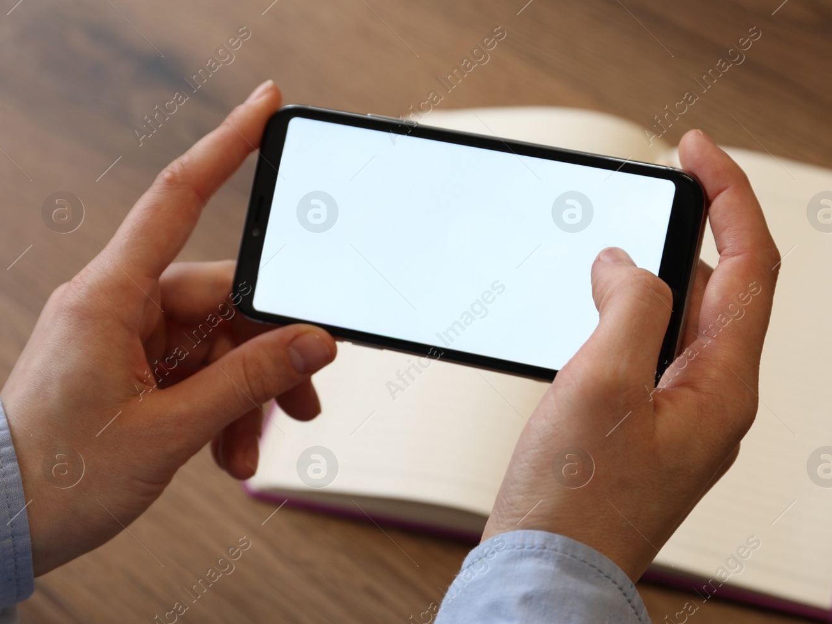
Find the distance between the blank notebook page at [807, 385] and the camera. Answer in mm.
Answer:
349
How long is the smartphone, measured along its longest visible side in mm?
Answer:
157
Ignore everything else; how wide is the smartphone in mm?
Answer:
79
